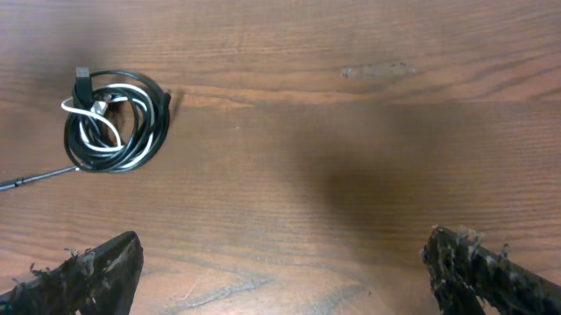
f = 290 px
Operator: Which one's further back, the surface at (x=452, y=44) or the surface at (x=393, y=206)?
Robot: The surface at (x=452, y=44) sits farther back.
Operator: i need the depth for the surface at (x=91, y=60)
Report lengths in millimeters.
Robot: Maybe 390 mm.
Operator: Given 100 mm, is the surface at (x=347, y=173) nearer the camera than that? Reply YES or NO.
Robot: NO.
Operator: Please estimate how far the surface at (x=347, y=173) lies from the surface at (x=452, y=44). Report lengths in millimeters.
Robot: ~200 mm
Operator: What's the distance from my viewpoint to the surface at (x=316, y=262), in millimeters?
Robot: 253 mm from the camera.
